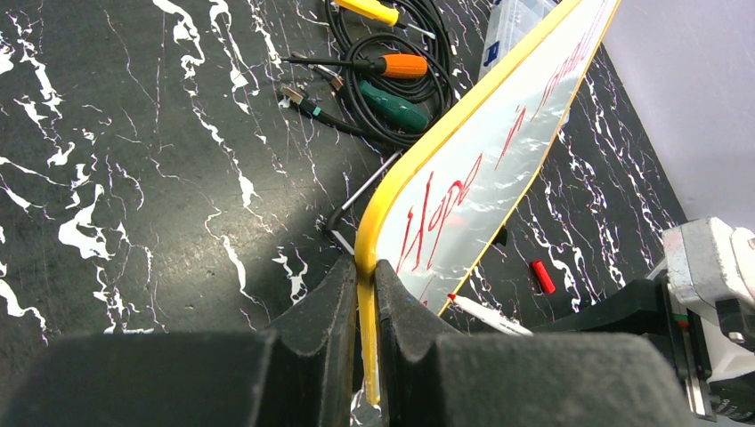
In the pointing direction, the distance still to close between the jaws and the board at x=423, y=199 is 1.8 cm.
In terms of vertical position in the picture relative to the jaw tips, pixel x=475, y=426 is further down.
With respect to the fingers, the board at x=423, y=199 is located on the right.
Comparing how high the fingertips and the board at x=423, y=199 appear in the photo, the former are lower.
